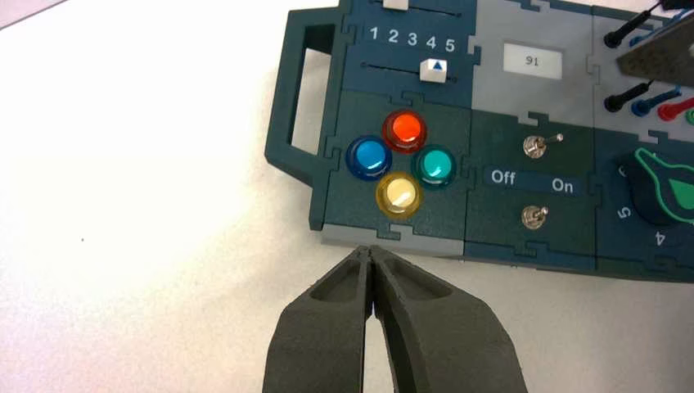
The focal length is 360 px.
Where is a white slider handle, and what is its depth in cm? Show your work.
Position in the image: (434, 69)
Edge pixels: (420, 71), (446, 71)
Apparent size = 446 - 420 = 26 px
Physical size: about 1.8 cm
Distance from the camera = focal length * physical size / apparent size = 360 * 1.8 / 26 = 24.9 cm
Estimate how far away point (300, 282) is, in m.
0.316
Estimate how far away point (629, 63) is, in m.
0.186
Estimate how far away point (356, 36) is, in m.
0.267
